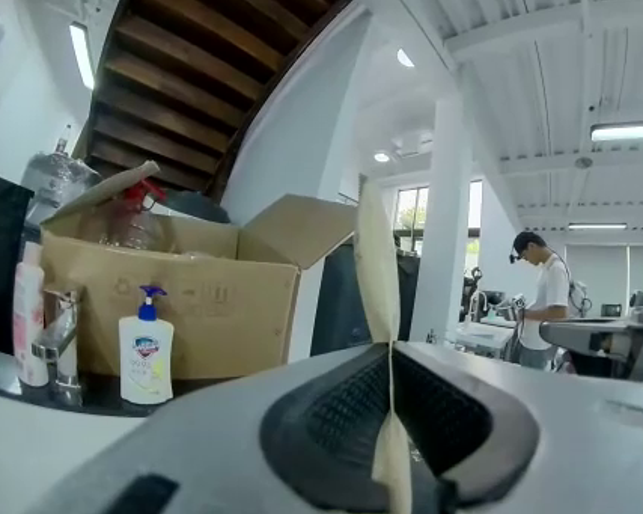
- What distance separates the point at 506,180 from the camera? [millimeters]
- It's about 2424 mm away.
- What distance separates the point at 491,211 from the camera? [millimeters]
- It's about 4410 mm away.
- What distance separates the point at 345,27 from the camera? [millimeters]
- It's about 1137 mm away.
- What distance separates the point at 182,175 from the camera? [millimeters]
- It's about 2048 mm away.
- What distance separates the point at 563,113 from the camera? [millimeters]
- It's about 1095 mm away.
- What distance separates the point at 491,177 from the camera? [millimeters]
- It's about 2284 mm away.
